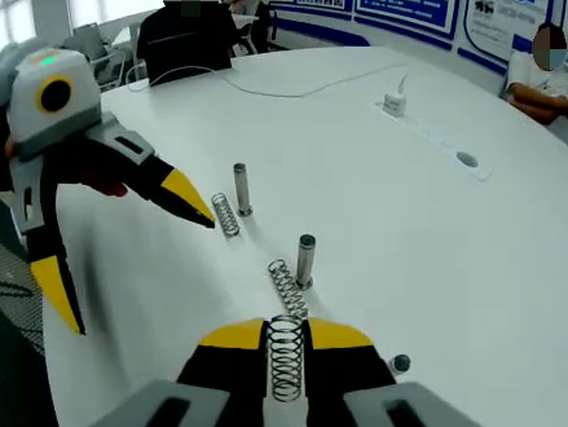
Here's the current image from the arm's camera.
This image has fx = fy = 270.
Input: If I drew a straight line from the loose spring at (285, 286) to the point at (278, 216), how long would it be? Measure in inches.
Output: 3
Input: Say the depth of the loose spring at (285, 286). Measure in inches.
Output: 9
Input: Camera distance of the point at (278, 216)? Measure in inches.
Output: 11
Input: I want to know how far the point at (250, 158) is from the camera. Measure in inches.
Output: 14
